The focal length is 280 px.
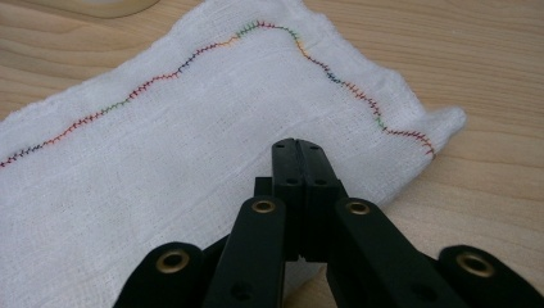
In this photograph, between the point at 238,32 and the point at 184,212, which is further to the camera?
the point at 238,32

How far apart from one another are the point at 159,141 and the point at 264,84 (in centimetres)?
5.2

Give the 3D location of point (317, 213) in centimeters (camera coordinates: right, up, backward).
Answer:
(1.2, -1.6, -7.3)

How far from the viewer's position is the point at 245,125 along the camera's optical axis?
0.363 ft

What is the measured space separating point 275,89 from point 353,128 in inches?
1.57

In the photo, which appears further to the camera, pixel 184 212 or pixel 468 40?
pixel 468 40

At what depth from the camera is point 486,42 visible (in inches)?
5.95

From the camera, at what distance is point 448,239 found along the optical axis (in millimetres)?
100

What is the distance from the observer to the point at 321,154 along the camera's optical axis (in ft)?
0.29

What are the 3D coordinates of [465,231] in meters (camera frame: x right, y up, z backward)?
(0.071, -0.028, -0.101)

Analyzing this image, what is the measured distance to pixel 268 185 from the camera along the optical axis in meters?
0.08

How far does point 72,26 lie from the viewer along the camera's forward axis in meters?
0.18

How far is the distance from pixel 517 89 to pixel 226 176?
14.4 centimetres

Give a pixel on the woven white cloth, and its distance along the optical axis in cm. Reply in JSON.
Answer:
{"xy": [159, 167], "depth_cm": 10.1}

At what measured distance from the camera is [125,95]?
0.425ft

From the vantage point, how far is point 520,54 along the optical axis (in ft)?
0.48

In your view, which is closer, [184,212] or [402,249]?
[402,249]
